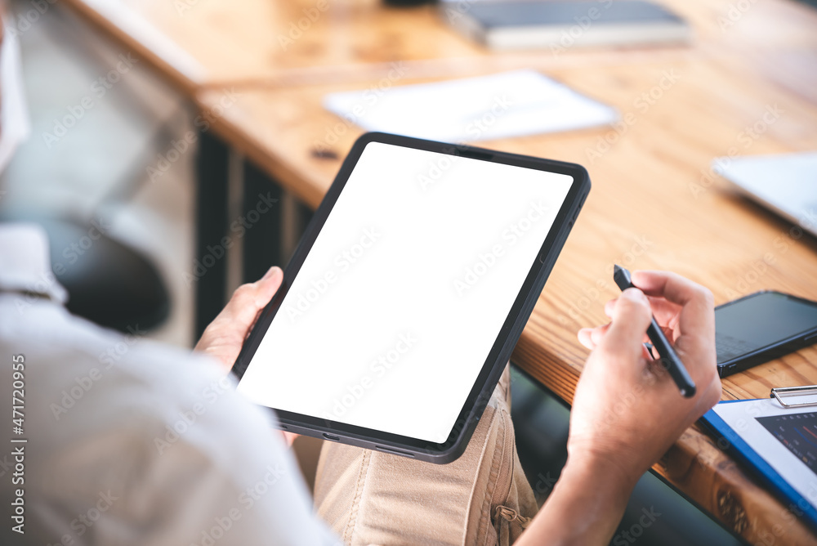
The stylus pen less wide than 2 cm?
Yep.

Need the white paper sheet at <473, 107>'s length. (Unit: centimeters) Just the number.
30.2

farther from camera: the white paper sheet at <473, 107> or the stylus pen?
white paper sheet

